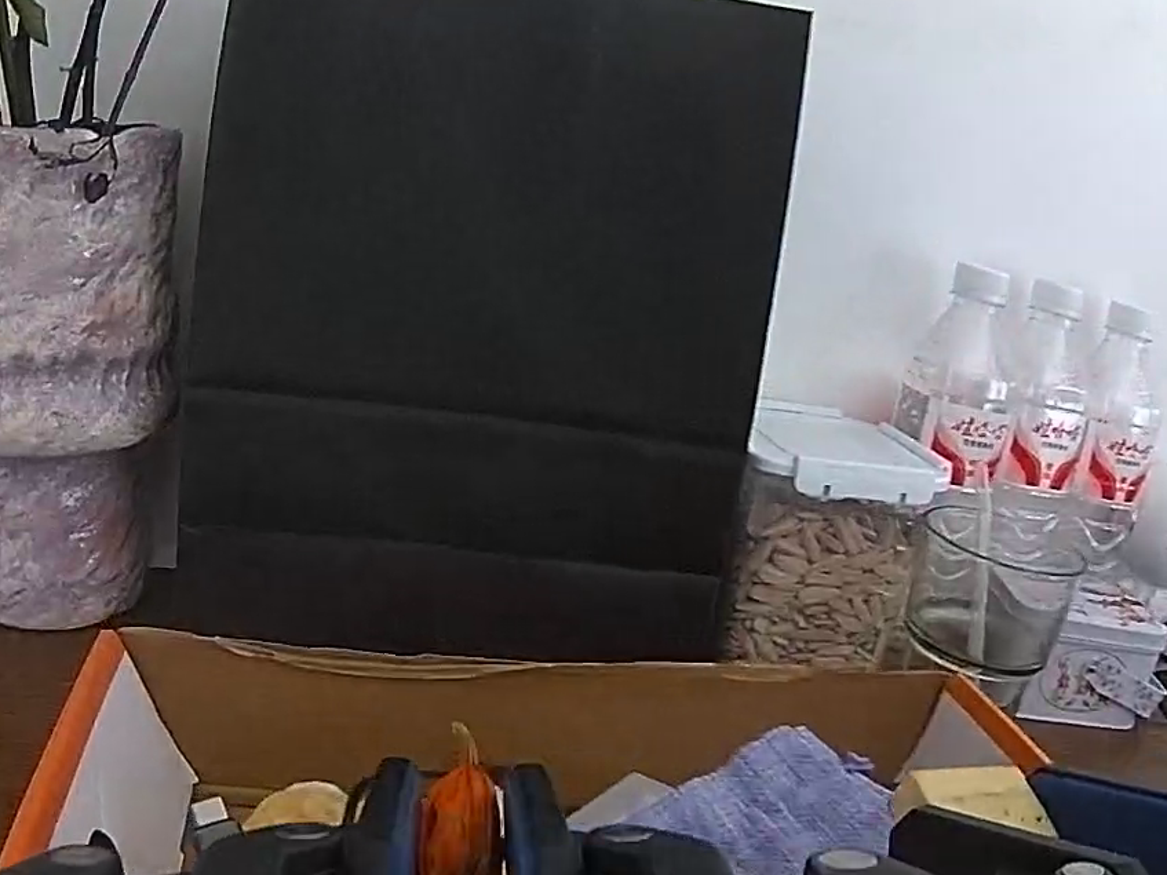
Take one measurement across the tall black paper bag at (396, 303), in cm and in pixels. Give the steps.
Physical size ≈ 24.9 cm
Opposite edges: (194, 273), (762, 360)
Apparent size = √((762 − 194)² + (360 − 273)²) = 575 px
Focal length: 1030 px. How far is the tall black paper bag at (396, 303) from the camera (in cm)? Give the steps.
Distance = focal length × physical size ÷ apparent size = 1030 × 24.9 ÷ 575 = 44.6 cm
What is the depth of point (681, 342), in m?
0.435
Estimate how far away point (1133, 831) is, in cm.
16.1
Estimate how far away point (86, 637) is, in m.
0.474
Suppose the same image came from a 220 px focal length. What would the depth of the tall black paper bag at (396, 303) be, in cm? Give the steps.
Distance = focal length × physical size ÷ apparent size = 220 × 24.9 ÷ 575 = 9.5 cm
